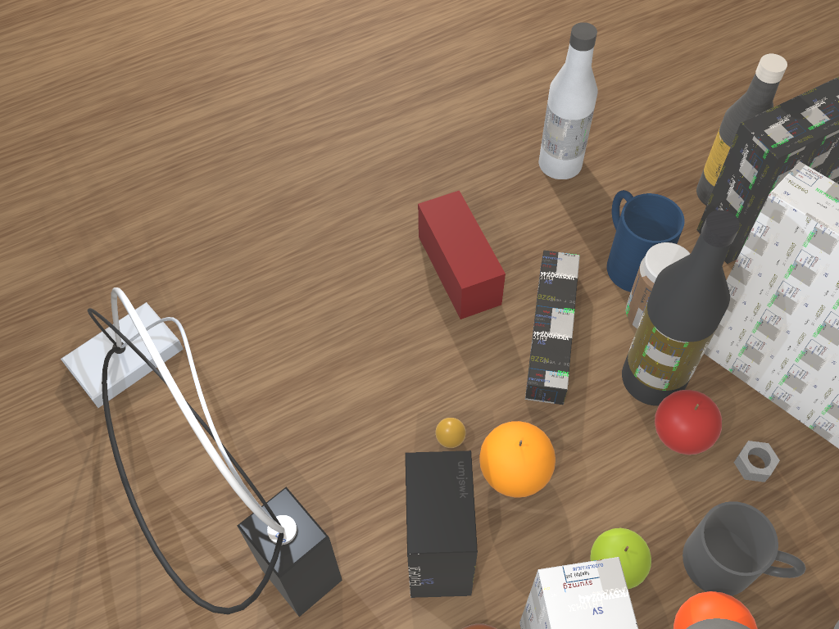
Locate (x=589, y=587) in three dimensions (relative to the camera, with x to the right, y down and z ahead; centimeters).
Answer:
(14.3, 22.9, 76.2)

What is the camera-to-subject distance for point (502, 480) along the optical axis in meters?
0.957

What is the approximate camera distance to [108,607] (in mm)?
948

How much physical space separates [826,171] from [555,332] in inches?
15.02

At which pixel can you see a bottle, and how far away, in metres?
(570, 107), 1.127 metres

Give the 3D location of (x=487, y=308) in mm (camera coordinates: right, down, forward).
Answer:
(85, -8, 1131)

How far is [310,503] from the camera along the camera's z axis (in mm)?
1005

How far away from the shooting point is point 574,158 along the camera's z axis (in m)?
1.209

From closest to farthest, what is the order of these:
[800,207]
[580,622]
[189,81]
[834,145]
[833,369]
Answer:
[580,622], [800,207], [833,369], [834,145], [189,81]

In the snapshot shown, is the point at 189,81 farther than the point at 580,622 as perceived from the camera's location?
Yes

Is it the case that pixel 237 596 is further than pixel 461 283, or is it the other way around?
pixel 461 283

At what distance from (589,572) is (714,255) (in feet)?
1.021

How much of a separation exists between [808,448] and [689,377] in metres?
0.162

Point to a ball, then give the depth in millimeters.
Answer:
[451,432], 1011 millimeters

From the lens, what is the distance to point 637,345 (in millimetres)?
1004

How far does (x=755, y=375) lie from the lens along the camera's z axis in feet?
3.454

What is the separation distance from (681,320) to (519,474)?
0.229m

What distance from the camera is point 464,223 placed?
3.667ft

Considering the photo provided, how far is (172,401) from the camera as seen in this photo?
1.072 m
